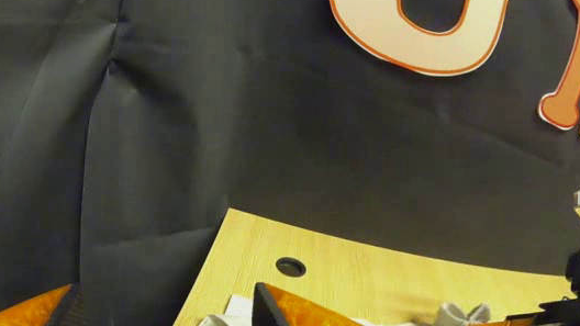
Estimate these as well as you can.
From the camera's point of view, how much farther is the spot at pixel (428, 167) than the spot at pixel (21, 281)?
Something like 224 millimetres.

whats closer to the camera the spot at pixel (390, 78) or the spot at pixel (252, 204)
The spot at pixel (390, 78) is the nearer one.

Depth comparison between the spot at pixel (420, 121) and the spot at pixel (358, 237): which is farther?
The spot at pixel (358, 237) is further away.

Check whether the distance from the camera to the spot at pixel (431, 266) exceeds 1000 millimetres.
No.

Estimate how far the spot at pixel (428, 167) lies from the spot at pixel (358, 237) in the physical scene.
Around 221 millimetres, point to point.

